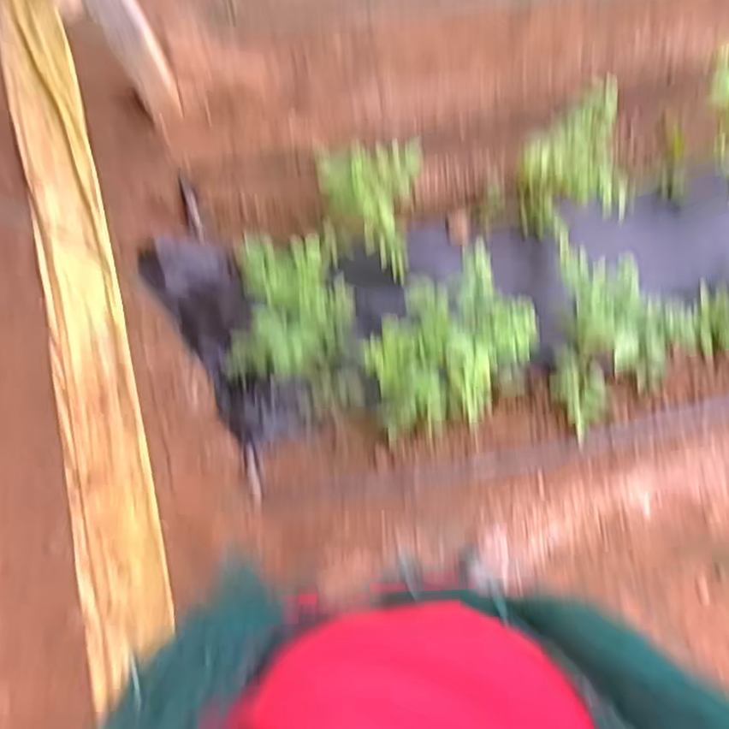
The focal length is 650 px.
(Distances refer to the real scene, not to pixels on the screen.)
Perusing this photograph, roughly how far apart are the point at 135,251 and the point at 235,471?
530 mm

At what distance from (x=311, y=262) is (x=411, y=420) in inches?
14.58

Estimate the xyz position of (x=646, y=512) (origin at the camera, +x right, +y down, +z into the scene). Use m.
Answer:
(0.561, 0.294, 1.291)

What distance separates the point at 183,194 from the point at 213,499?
2.218 feet

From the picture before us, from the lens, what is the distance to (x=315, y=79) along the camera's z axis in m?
1.636

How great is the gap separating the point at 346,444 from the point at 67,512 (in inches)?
21.51

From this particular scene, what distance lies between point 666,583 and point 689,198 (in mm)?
840

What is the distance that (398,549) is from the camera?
1229 mm

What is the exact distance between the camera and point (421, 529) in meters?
1.242

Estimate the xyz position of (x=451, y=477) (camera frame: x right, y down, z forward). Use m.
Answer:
(0.170, 0.220, 1.268)

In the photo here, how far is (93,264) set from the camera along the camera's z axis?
1.378 m

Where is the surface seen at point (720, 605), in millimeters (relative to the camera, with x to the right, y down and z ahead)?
(708, 480, 1292)

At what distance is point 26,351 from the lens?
1.317 meters

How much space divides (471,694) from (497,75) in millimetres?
1534

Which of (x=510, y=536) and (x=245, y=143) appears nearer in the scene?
(x=510, y=536)

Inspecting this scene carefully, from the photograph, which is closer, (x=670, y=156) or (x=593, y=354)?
(x=593, y=354)

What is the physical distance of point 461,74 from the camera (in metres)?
1.571

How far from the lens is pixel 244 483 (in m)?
1.252

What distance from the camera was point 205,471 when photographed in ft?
4.093

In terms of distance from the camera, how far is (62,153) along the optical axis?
1.460 m

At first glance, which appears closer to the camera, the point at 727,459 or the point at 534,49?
the point at 727,459
